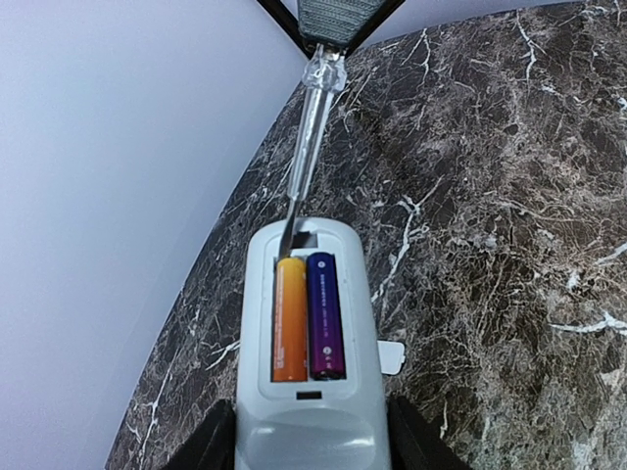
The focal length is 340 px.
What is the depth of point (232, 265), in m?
0.48
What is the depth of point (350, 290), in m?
0.11
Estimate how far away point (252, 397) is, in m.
0.09
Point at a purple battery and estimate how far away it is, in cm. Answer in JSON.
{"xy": [325, 313], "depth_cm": 9.9}
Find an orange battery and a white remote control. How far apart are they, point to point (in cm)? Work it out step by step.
Orange battery: pixel (290, 318), depth ≈ 10.0 cm
White remote control: pixel (313, 423), depth ≈ 7.8 cm
Gap in the image plane ≈ 2.5 cm
Depth gap = 10.0 - 7.8 = 2.2 cm
Total distance = √(gap in the image plane² + depth gap²) = √(2.5² + 2.2²) = 3.3 cm
